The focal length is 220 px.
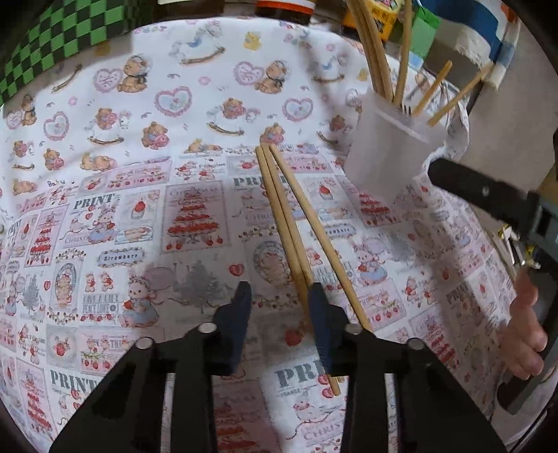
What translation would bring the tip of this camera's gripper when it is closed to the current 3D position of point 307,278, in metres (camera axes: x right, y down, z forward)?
(0.021, -0.002, 0.019)

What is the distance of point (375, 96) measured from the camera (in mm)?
148

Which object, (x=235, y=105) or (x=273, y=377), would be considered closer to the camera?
(x=273, y=377)

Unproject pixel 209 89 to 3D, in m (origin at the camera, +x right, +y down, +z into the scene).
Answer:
(-0.064, -0.133, 0.160)

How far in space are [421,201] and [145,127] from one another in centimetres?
33.8

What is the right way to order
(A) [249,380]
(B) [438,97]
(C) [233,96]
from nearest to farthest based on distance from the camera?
(A) [249,380] → (C) [233,96] → (B) [438,97]

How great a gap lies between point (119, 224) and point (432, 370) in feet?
0.716

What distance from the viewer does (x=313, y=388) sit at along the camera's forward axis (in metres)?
0.105

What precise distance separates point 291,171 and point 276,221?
7.0 cm

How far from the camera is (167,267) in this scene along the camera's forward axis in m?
0.135

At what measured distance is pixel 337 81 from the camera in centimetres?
18.7

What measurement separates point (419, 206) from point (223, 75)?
26.8 centimetres

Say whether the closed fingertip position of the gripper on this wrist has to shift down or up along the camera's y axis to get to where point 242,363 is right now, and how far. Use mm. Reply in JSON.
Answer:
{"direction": "down", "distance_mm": 43}

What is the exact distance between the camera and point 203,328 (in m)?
0.075

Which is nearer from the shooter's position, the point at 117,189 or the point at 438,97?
the point at 117,189

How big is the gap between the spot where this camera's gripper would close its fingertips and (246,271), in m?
0.027

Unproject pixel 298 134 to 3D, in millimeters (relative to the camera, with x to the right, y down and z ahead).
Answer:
(25, -119, 240)

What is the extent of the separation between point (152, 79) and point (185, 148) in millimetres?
89

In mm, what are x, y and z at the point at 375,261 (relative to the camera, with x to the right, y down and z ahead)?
(83, 25, 168)

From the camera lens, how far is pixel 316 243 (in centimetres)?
16.9

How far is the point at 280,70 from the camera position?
16.3 centimetres

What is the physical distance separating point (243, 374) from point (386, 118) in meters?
0.217

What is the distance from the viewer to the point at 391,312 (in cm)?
14.2

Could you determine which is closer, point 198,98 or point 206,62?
point 206,62

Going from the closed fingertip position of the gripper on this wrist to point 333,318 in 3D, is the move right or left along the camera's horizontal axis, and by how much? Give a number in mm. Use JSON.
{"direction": "right", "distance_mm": 25}

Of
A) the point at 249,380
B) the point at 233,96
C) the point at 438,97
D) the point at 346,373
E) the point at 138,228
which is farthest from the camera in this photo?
the point at 438,97

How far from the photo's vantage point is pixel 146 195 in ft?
0.550
